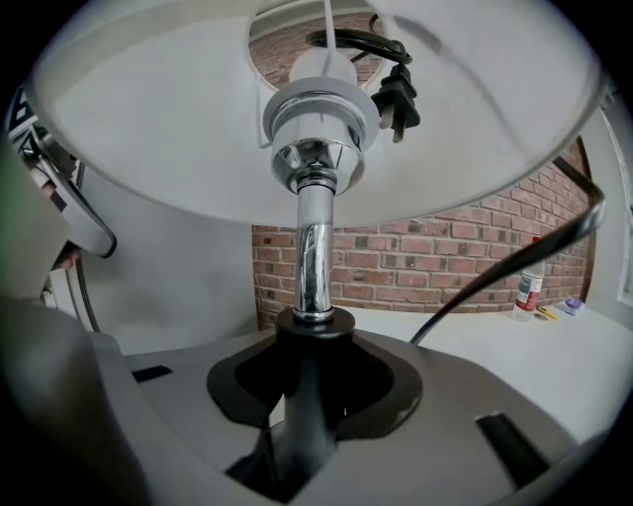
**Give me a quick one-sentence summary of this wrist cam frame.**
A close-up from below of a lamp with a pale shade and a shiny metal stem, with a brick wall and a white surface behind it.

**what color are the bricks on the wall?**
reddish brown

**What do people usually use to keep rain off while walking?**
an umbrella

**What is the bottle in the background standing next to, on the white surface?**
a small purple item and a yellow one

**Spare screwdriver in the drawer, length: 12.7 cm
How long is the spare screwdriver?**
The spare screwdriver is 12.7 cm long.

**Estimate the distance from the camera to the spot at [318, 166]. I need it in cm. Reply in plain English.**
Looking through the camera, the spot at [318, 166] is about 7.8 cm away.

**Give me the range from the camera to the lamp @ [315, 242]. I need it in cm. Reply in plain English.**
The distance from the camera to the lamp @ [315, 242] comes out to 7.8 cm.

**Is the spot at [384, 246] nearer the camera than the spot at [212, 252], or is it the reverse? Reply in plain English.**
Between the spot at [384, 246] and the spot at [212, 252], the one closer to the camera is the spot at [212, 252].

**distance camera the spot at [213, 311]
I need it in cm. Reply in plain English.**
The spot at [213, 311] sits 36.1 cm from the camera.

